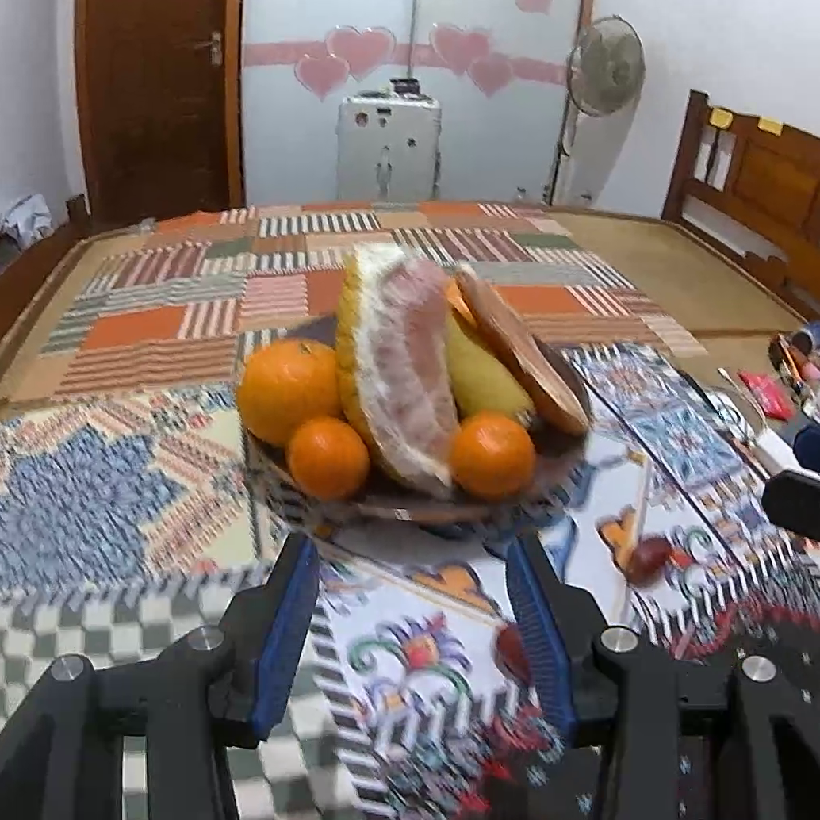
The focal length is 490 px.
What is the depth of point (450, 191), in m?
2.047
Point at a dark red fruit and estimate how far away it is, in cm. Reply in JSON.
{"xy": [653, 549], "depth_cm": 20.5}
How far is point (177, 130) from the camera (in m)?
1.989
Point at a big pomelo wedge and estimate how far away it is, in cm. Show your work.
Pixel: (389, 342)
Edge pixels: (386, 244), (403, 483)
Apparent size = √((403 - 386)² + (483 - 244)²) = 240 px
True size ≈ 11.2 cm
Depth = focal length × true size / apparent size = 490 × 11.2 / 240 = 22.9 cm
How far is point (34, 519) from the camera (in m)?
0.207
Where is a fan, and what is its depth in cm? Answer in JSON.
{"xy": [605, 59], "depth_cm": 129.2}
